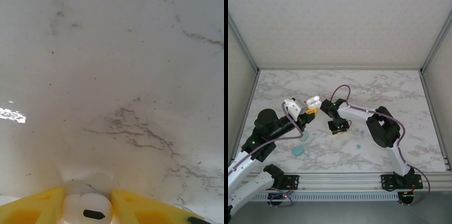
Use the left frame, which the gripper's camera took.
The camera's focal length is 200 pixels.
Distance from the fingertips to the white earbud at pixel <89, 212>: 1.3 cm.
